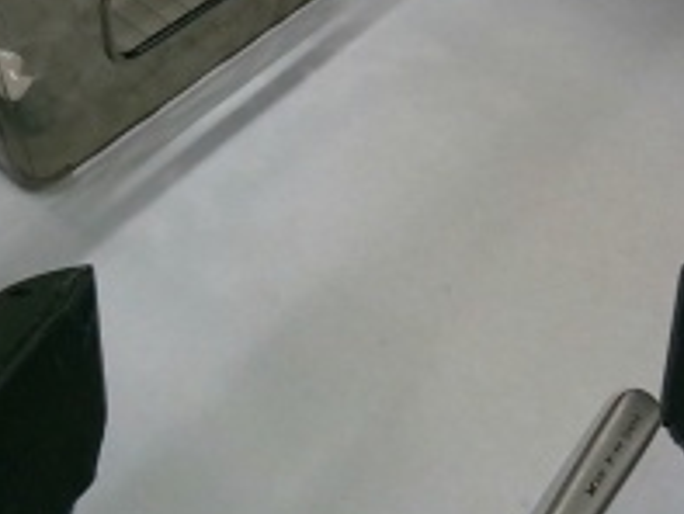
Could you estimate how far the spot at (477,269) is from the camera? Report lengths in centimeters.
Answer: 23.2 cm
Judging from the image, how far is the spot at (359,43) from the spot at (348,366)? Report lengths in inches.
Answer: 5.1 in
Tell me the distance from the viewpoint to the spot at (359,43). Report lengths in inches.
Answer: 10.9 in
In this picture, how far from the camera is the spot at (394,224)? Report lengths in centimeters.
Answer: 23.7 cm
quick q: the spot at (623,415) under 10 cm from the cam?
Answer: no
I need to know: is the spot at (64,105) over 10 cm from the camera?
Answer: yes
